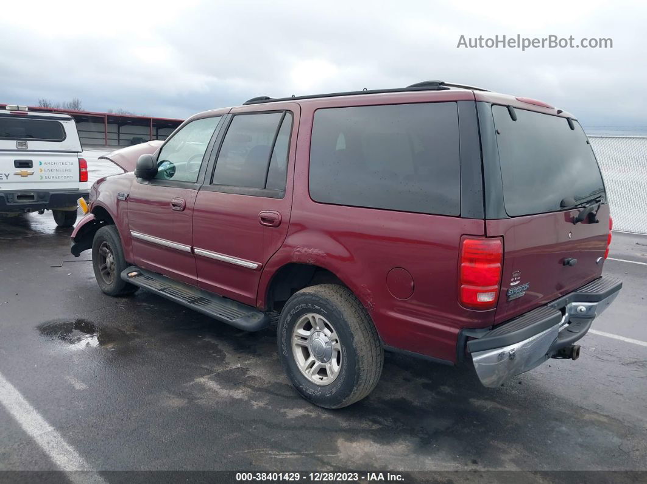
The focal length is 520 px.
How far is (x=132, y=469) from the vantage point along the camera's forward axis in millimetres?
2773

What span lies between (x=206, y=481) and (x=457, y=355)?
1.47 m

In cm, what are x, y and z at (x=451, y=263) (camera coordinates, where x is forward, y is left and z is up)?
(276, -67, -12)

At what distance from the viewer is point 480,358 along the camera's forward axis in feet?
9.04

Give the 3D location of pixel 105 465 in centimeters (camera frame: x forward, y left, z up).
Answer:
(280, 116, -119)

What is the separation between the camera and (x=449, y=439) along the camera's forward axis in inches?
124

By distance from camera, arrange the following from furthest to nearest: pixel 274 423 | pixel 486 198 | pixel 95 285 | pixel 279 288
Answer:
pixel 95 285, pixel 279 288, pixel 274 423, pixel 486 198

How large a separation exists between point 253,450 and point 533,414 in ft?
6.15

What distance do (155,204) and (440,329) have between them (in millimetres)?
2972

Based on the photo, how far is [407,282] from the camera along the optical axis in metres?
2.95

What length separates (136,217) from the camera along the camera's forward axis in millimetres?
5023

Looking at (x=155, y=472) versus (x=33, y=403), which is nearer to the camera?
(x=155, y=472)

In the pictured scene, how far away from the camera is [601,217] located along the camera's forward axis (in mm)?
3756

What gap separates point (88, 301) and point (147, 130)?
31.0m

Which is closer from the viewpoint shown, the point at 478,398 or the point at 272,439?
the point at 272,439

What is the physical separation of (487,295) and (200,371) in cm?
228

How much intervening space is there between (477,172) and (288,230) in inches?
52.6

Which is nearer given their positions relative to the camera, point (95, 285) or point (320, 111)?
point (320, 111)

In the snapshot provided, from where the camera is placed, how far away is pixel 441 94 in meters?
2.96

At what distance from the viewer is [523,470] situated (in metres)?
2.88

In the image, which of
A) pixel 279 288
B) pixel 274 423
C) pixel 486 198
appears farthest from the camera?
pixel 279 288

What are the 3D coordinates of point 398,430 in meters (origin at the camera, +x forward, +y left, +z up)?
(3.23, -0.46, -1.16)

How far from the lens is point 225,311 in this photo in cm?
406
